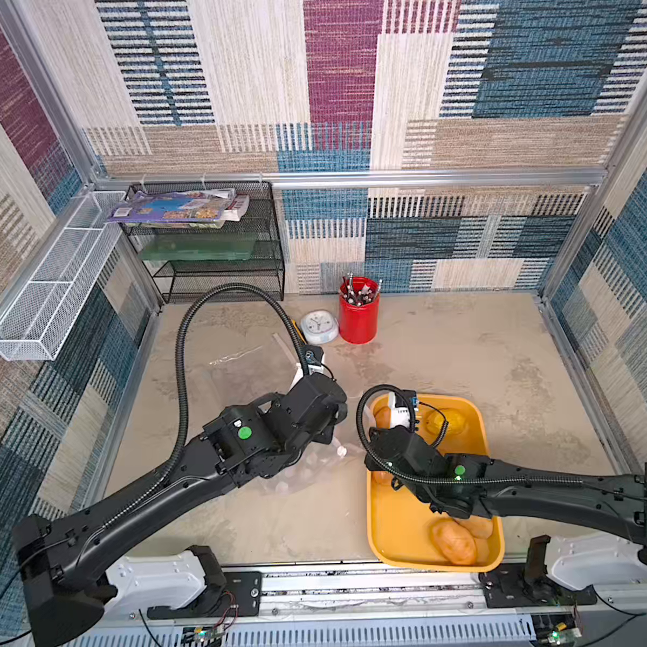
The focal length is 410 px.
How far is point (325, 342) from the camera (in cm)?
111.3
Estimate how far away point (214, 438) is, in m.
0.466
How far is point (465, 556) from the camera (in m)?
0.749
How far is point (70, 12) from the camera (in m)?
0.714
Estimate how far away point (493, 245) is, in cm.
114.6
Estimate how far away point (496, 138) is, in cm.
91.0
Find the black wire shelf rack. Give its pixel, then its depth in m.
(206, 242), 1.058 m
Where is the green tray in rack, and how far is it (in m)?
(177, 246), 1.001 m
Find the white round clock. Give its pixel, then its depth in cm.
(317, 327), 111.6 cm
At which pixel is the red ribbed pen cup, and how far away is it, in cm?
(358, 318), 110.5 cm
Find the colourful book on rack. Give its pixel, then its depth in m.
(195, 207), 0.833 m
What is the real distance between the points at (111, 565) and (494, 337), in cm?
100.1
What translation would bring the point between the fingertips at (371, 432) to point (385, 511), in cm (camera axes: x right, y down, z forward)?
3.2, 16.9, 2.3
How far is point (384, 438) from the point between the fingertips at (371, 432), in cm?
19.1
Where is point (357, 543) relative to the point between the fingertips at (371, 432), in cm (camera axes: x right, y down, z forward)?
-2.7, 21.6, -1.1
